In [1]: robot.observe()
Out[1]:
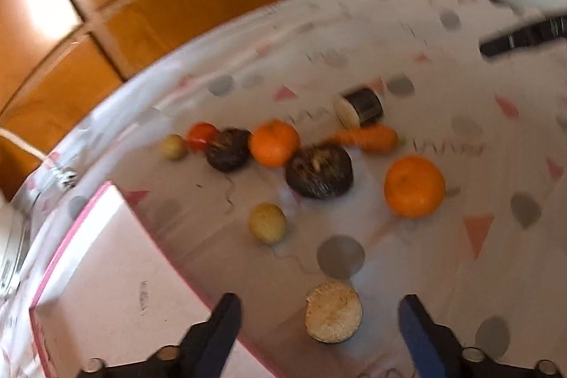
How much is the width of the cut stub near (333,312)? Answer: around 0.030 m
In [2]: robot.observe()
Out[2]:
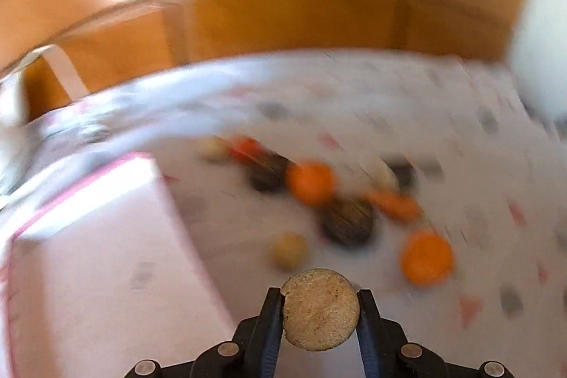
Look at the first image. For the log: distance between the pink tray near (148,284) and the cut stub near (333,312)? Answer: around 0.146 m
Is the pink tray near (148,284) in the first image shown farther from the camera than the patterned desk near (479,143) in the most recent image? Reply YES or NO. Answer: NO
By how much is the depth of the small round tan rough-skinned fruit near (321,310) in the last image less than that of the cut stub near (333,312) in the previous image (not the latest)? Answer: 0.038 m
